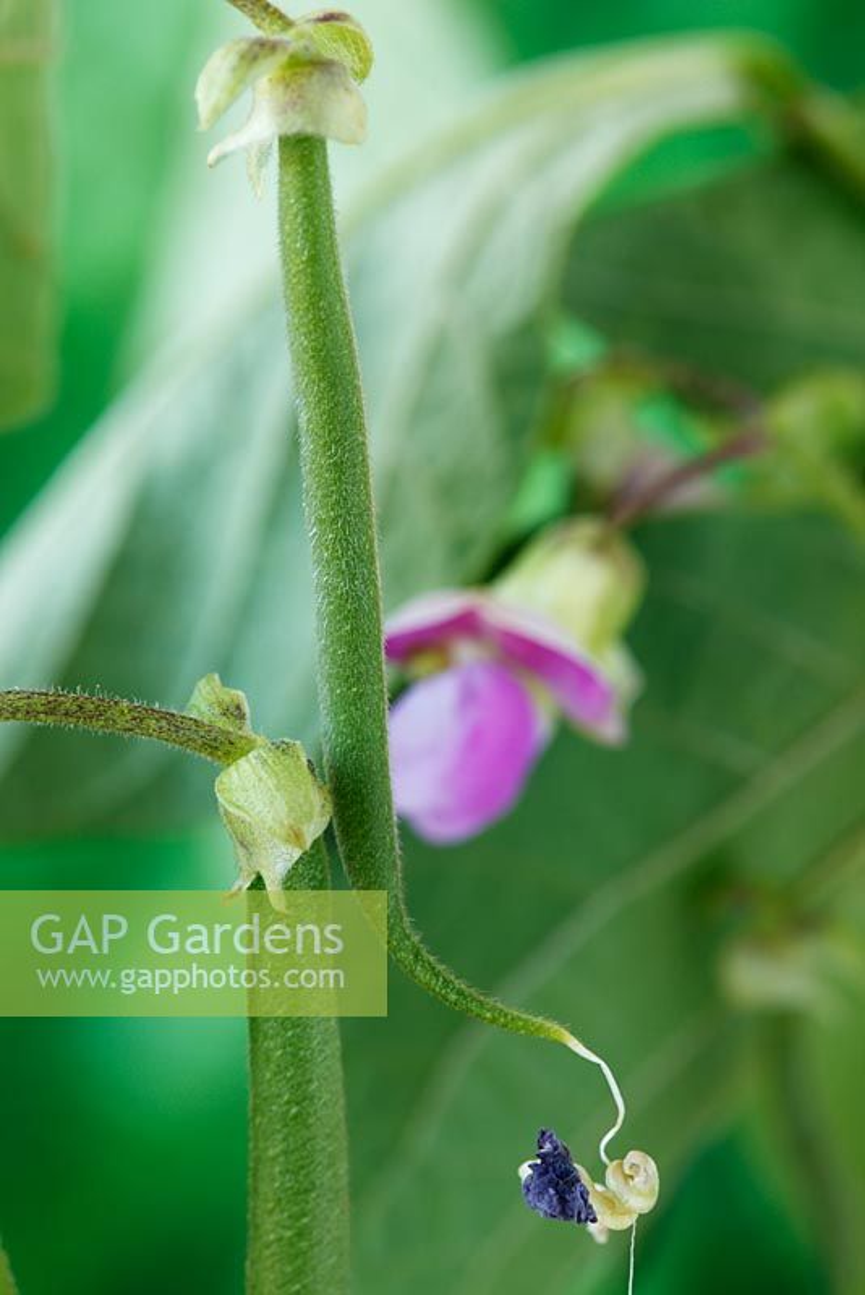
width of the purple flower petal at [462, 748] in scene (centimeters): 0.9
the pink flower at [506, 679] est. width (centimeters): 1.6
